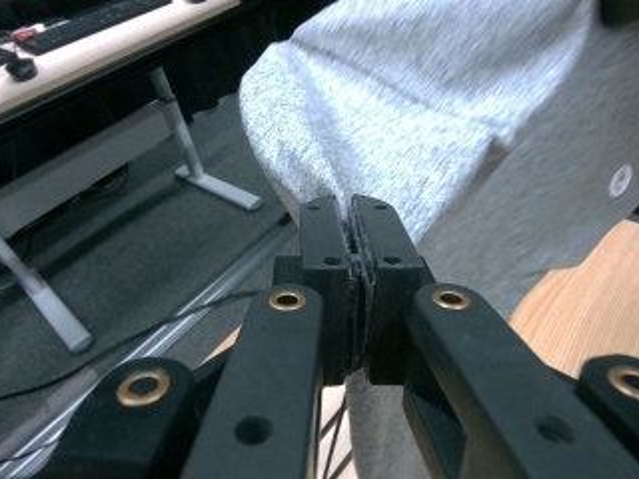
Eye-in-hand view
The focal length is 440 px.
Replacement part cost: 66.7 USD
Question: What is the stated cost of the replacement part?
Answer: 66.7 USD

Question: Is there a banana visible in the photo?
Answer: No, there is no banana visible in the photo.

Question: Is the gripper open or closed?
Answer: The gripper is closed, or very nearly so.

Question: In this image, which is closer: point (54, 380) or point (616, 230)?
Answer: point (616, 230)

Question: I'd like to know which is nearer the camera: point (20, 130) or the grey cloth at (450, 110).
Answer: grey cloth at (450, 110)

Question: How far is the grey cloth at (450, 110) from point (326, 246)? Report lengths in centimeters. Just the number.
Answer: 11.0

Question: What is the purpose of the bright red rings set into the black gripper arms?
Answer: The rings are brass-coloured, not red.

